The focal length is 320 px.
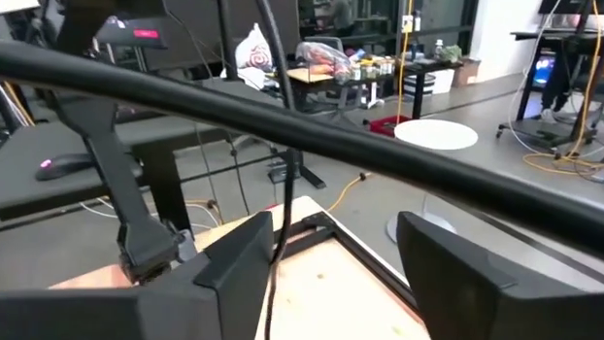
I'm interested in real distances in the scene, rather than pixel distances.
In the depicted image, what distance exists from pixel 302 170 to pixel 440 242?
252.8cm

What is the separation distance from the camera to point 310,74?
217.5 cm

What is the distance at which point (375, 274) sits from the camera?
60.5 centimetres

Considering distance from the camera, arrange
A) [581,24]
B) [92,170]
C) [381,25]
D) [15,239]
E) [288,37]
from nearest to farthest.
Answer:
1. [92,170]
2. [15,239]
3. [581,24]
4. [288,37]
5. [381,25]

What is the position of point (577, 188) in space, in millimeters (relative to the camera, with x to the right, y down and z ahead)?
(2003, 138, 2226)

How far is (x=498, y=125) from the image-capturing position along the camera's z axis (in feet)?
10.91

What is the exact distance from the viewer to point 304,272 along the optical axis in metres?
0.62

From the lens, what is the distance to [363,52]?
236.9cm

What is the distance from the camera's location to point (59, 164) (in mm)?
742

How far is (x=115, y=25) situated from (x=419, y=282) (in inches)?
41.75

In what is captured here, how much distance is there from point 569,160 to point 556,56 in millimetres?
885

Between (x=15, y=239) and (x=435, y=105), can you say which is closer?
(x=15, y=239)

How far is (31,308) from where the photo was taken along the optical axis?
0.116 feet

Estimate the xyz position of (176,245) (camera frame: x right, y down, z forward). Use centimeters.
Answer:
(-21.7, 13.0, 54.6)

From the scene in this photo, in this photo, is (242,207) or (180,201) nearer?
(180,201)

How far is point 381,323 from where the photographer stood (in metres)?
0.51

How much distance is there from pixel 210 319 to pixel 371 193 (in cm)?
231.1
